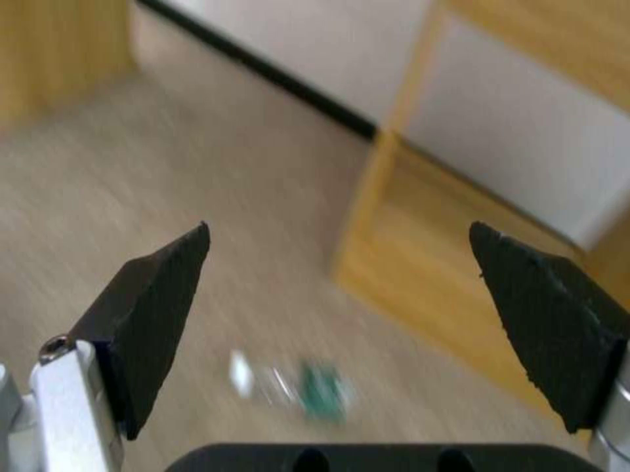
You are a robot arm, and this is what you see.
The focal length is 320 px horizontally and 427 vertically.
Estimate the distance between the camera and the point at <372, 92>.
(1) 37 in (2) 18 in
Answer:
1
distance from camera to the point at <532, 333>?
(1) 8 in (2) 4 in
Answer:
2
How far back from the lens is the point at <68, 130>?
(1) 34 in (2) 24 in
Answer:
2
Quick one: the point at <429, 417> nearer the lens than the point at <308, 149>?
(1) Yes (2) No
Answer:
1
How far is the point at <316, 61> from where the picture was taken?
(1) 22 in (2) 37 in
Answer:
2
